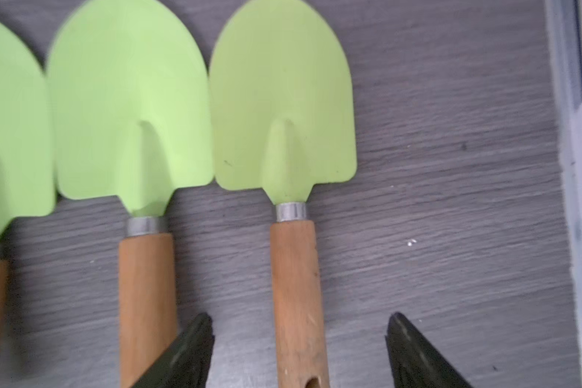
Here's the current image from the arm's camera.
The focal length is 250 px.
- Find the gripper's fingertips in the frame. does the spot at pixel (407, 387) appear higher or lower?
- lower
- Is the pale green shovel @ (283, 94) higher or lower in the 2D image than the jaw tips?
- higher
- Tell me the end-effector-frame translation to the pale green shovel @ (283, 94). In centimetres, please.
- left by 1.3 cm, then up by 6.8 cm, then forward by 7.6 cm
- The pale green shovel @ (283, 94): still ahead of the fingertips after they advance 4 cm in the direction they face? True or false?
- true
